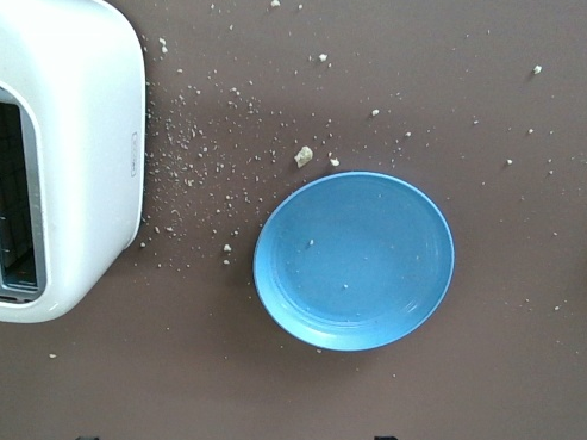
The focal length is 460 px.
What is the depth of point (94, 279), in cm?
36.9
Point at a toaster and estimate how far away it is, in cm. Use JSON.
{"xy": [35, 63], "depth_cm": 25.7}
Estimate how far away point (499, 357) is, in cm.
53.1
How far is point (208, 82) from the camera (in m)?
0.407
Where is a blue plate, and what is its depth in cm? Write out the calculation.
Pixel: (355, 252)
Edges: (254, 261), (453, 261)
Apparent size = 453 - 254 = 199 px
Actual size: about 19.6 cm
Distance from the camera = focal length * actual size / apparent size = 460 * 19.6 / 199 = 45.3 cm
